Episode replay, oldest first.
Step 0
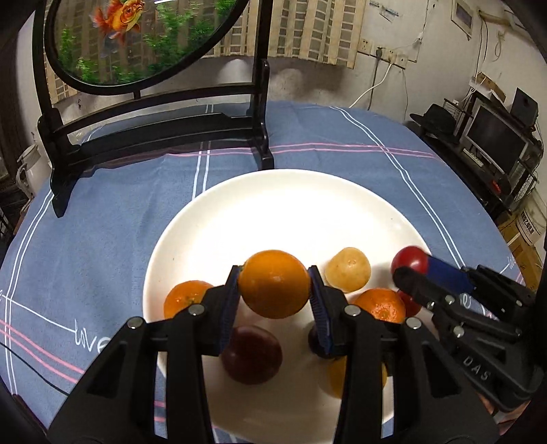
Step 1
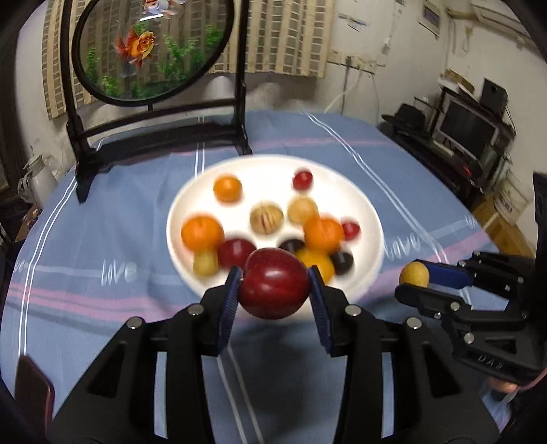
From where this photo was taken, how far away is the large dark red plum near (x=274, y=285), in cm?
9.3
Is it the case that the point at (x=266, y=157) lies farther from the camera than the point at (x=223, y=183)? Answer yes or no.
yes
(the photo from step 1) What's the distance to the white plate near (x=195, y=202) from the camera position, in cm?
25.8
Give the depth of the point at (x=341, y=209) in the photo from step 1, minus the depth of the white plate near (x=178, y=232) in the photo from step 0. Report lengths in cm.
11.8
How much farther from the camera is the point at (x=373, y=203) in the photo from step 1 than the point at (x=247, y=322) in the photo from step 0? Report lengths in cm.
16.1
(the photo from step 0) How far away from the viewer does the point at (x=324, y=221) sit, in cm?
21.4
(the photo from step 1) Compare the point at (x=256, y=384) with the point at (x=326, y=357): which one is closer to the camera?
point at (x=256, y=384)
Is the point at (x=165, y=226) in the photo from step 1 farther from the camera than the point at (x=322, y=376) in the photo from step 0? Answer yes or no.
yes
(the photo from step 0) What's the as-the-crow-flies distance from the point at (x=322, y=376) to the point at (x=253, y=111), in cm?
31.3
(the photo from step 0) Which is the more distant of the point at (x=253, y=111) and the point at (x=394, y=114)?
point at (x=394, y=114)
